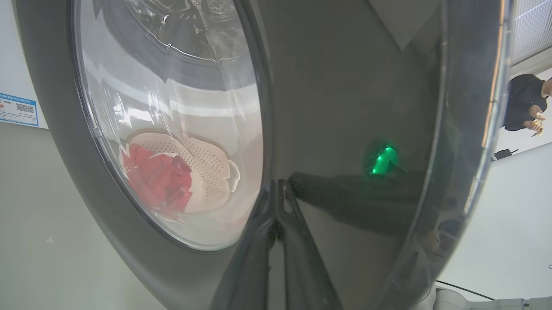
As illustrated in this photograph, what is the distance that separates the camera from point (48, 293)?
1.365ft

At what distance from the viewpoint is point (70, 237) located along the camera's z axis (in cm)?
48.7

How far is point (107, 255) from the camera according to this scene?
52.3 centimetres

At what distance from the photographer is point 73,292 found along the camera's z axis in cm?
44.6

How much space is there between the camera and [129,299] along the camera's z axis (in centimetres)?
51.2

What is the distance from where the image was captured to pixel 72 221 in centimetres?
50.0

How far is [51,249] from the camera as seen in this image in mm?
451

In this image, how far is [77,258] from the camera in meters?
0.479

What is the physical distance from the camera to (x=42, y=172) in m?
0.492
